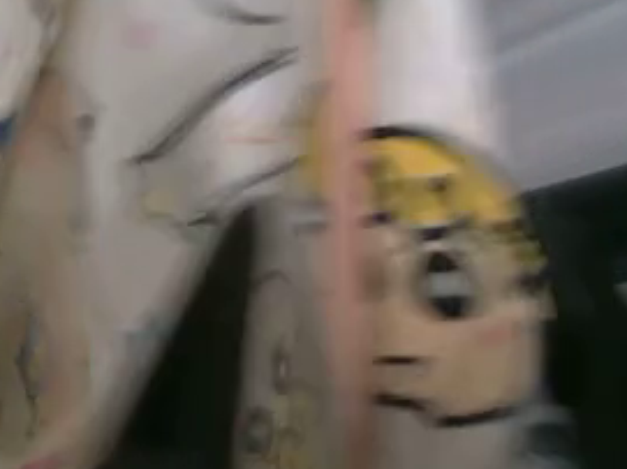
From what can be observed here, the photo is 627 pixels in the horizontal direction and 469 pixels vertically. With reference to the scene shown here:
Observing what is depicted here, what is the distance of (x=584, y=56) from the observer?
2.670ft

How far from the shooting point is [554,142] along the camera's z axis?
948 millimetres

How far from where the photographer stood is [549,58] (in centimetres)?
82.8

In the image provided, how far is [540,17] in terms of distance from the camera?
0.779m

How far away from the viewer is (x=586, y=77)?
841 mm
